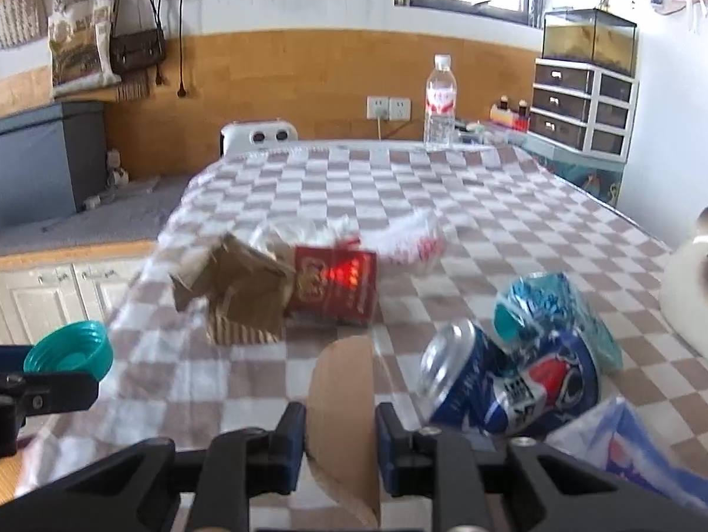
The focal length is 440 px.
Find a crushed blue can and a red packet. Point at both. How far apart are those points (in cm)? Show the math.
Crushed blue can: pixel (469, 381), depth ≈ 21.1 cm
Red packet: pixel (335, 280), depth ≈ 32.5 cm
Difference in the image plane ≈ 8.9 cm
Depth difference = 32.5 - 21.1 = 11.4 cm
Distance = √(difference in the image plane² + depth difference²) = √(8.9² + 11.4²) = 14.5 cm
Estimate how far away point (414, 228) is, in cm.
33.4
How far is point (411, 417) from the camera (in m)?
0.25
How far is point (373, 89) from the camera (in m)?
1.50
